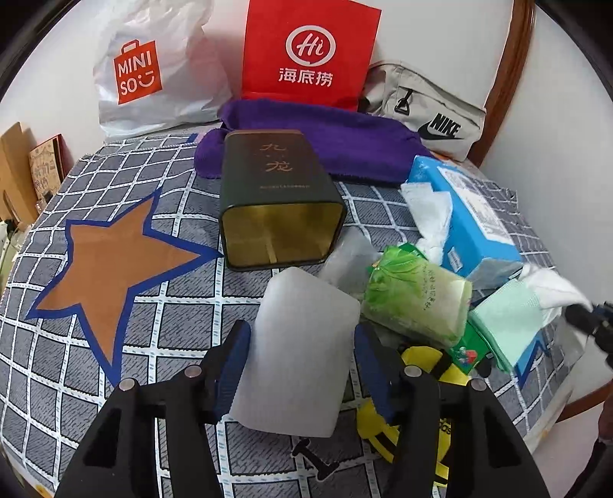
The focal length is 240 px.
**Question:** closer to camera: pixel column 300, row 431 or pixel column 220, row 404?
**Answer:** pixel column 220, row 404

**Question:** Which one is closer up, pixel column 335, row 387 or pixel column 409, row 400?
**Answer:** pixel column 409, row 400

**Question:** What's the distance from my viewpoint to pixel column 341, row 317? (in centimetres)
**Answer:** 11 centimetres

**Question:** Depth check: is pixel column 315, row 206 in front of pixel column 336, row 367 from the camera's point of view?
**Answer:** nope

